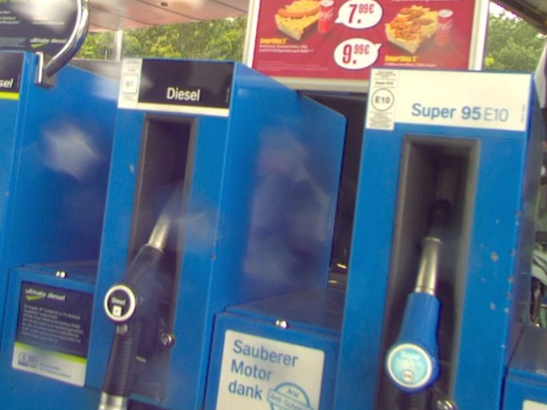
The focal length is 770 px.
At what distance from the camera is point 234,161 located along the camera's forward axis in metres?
1.15

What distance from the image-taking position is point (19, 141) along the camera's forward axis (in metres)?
1.38

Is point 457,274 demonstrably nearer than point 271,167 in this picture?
No

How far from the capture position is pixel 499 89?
1159 millimetres

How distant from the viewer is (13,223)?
2825 mm

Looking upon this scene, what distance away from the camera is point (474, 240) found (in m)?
2.36

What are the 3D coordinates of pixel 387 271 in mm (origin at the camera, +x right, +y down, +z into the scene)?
(329, 189, 2424)

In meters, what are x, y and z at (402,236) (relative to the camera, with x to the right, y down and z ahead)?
(0.35, 0.08, 2.28)

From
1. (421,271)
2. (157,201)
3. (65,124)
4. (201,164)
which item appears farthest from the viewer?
(421,271)

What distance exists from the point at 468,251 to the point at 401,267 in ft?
0.63

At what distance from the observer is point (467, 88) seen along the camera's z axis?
1277mm

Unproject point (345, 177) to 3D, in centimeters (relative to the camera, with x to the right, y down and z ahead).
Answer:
(15, -6, 173)

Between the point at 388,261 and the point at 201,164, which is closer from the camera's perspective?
the point at 201,164

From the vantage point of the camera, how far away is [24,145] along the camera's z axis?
139 centimetres

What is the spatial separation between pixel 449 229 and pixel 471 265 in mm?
272

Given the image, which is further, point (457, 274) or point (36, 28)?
point (457, 274)

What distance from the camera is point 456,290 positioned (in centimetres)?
236

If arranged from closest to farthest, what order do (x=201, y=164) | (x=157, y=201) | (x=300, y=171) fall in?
(x=201, y=164), (x=300, y=171), (x=157, y=201)

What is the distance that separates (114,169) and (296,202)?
38cm

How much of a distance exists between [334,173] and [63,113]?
61 centimetres

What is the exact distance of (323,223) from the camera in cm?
167

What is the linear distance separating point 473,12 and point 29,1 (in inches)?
30.2

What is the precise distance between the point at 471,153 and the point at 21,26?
2.75ft
